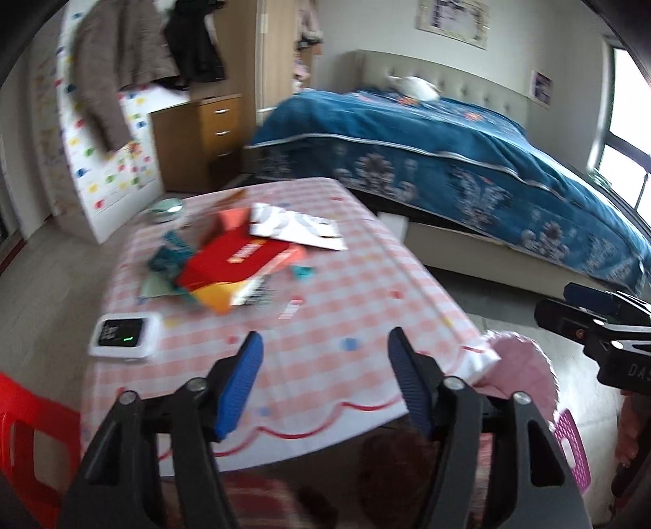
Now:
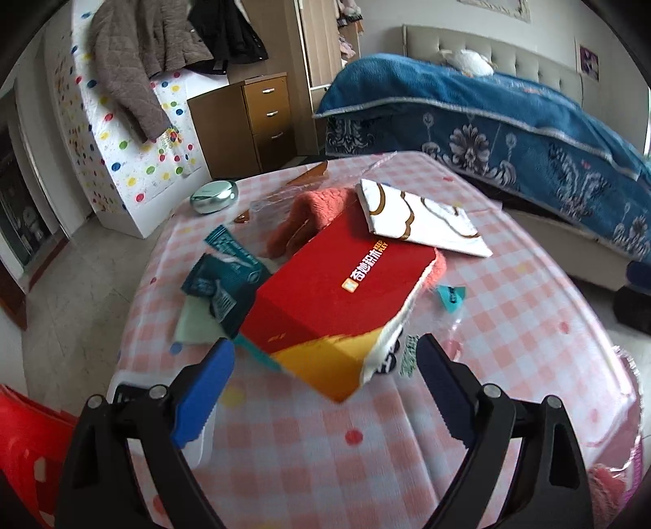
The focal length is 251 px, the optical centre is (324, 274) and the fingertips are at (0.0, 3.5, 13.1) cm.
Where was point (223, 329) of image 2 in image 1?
[172, 285]
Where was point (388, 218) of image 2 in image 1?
[266, 225]
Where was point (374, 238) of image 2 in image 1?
[254, 237]
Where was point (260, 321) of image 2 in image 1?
[187, 275]
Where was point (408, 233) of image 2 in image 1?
[277, 234]
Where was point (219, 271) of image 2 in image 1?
[172, 254]
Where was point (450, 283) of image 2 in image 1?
[306, 264]
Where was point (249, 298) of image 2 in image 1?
[185, 268]
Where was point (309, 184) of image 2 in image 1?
[231, 204]
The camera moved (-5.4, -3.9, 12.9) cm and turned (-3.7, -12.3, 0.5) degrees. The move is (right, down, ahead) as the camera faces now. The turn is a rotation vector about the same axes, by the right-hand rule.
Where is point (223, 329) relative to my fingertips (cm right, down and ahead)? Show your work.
In image 1: (172, 285)
Lens distortion: significant, but it mostly cancels in the depth
With the camera's turn undone = (172, 285) rotated by (3.7, 12.3, -0.5) degrees = (238, 269)
Disparity in y = 269 - 329 = -60 px
Pixels from centre = 269 - 274 = -5 px
Depth = (focal length · move down - pixels from centre · move ahead) / disparity = (251 · (-3.9) - (-5) · 12.9) / (-60) = (-978.9 - (-64.5)) / (-60) = -914.4 / (-60) = 15.2 cm
Right of the camera ≈ -6.6 cm
Down from the camera ≈ 3.6 cm
Offset = (right, down, depth) - fingertips = (-6.6, 3.6, 15.2) - (0.0, 3.5, 13.1) = (-6.6, 0.1, 2.1) cm
Would closing now pinch that exact spot? no
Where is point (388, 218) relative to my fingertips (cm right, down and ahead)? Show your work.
In image 1: (266, 225)
Lens distortion: too large to triangulate
Depth ≈ 17.3 cm
Right of the camera ≈ 4.6 cm
Down from the camera ≈ -4.1 cm
Offset = (right, down, depth) - fingertips = (4.6, -4.1, 17.3) - (0.0, 3.5, 13.1) = (4.6, -7.6, 4.2) cm
Would closing now pinch that exact spot? no
